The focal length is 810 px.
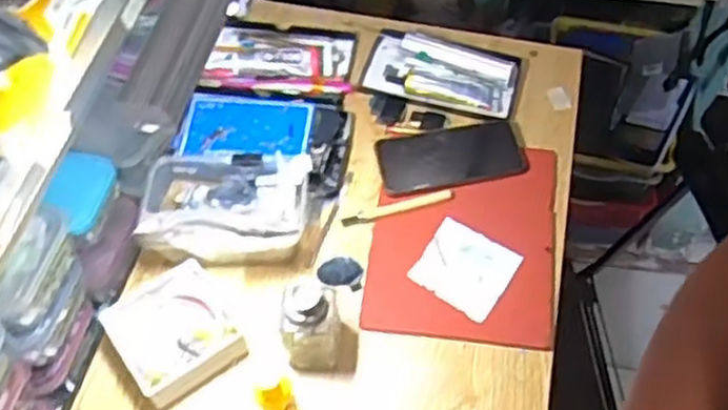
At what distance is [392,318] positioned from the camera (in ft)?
2.749

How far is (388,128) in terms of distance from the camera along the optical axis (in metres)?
0.958

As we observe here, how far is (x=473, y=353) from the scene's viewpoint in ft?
2.666

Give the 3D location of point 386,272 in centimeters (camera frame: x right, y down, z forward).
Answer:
(2.6, 7.1, 86.5)

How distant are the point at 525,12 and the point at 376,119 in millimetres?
640

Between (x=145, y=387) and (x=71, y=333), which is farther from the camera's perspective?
(x=71, y=333)

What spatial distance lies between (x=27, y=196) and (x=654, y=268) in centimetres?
119.2

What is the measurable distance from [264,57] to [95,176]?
24.2 centimetres

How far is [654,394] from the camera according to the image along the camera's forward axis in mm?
392

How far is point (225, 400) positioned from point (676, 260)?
1.027 meters

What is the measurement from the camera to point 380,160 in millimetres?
922

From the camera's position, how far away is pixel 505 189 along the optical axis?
0.906m

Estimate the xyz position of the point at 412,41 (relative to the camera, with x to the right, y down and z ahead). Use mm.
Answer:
(62, -205, 1002)

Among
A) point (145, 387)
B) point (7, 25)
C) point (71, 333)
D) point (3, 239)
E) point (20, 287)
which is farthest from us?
point (71, 333)

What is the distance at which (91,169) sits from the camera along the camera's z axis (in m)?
0.996

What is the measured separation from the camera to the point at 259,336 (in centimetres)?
83.8

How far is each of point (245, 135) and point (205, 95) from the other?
0.247 ft

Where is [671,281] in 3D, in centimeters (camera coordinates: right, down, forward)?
(60.1, 15.0, 153.6)

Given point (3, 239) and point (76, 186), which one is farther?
point (76, 186)

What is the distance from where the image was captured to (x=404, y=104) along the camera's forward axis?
96.6 centimetres

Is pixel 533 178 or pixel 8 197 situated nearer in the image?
pixel 8 197

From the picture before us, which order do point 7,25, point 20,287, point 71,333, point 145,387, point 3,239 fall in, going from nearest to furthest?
point 7,25 → point 3,239 → point 145,387 → point 20,287 → point 71,333

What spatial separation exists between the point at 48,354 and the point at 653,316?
3.578 feet
